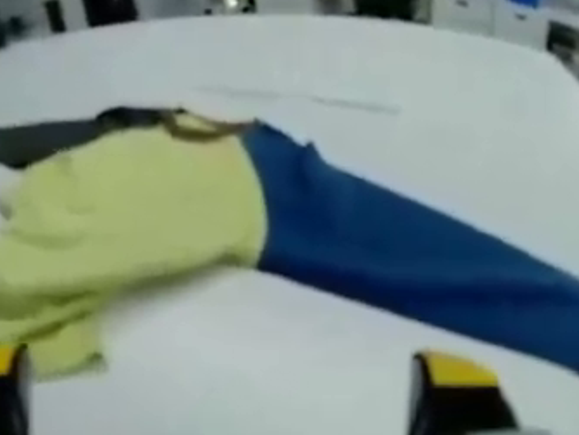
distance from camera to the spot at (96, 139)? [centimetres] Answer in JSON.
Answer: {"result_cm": 43.0}
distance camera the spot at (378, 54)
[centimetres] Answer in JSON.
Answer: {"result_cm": 66.2}
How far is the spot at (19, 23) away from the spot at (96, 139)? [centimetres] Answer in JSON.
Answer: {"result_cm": 570.2}
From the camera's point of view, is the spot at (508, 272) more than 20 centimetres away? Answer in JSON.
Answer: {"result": true}
